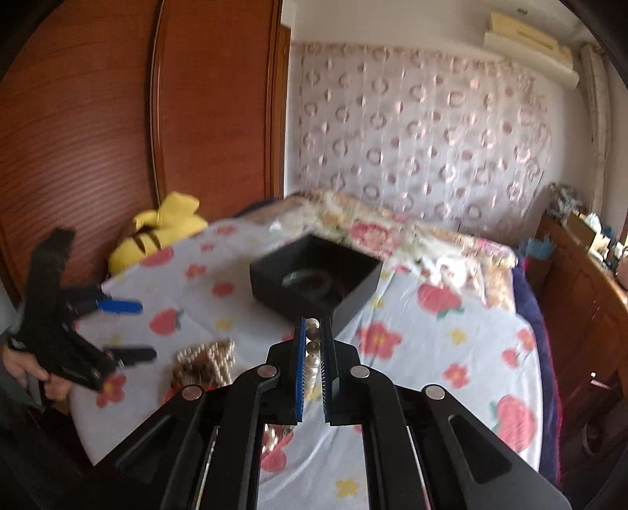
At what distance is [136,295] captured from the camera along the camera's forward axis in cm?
30.9

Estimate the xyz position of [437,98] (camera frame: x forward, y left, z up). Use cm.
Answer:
(138.7, -97.8, 130.9)

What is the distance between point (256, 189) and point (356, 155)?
1.09 meters

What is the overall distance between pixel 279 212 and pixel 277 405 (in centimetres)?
119.0

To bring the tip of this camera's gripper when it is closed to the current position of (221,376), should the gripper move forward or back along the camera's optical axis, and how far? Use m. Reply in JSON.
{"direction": "forward", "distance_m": 0.084}

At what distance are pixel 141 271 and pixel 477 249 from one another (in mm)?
1367

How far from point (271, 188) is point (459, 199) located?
150.6cm

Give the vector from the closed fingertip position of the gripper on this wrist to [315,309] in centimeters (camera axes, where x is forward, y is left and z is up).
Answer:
(12.0, -0.1, -1.0)

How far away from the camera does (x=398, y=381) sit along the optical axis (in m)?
0.22

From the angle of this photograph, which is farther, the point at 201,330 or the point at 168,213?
the point at 168,213

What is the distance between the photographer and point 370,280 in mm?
296

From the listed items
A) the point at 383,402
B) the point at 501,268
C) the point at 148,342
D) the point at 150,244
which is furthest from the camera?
the point at 501,268

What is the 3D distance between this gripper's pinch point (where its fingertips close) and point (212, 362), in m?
0.16

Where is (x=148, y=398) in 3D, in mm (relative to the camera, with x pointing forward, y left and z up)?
(180, 172, -140)

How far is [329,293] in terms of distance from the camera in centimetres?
32.0

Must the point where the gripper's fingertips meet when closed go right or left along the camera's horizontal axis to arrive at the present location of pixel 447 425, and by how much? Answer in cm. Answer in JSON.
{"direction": "right", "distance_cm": 3.7}

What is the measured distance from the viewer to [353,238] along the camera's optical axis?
1.07 metres

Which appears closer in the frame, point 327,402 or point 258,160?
point 327,402

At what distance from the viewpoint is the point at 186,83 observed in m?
0.66

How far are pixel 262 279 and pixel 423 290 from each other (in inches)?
9.74

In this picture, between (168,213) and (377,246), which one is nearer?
(168,213)

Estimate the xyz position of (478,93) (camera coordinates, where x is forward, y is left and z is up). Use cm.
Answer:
(117.7, -128.6, 133.1)

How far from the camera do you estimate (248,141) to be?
3.702ft

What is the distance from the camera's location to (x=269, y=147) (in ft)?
4.20

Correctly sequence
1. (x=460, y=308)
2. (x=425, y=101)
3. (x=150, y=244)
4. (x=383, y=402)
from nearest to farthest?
1. (x=383, y=402)
2. (x=460, y=308)
3. (x=150, y=244)
4. (x=425, y=101)

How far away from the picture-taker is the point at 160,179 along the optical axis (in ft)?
2.50

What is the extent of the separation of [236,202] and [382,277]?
41.10 inches
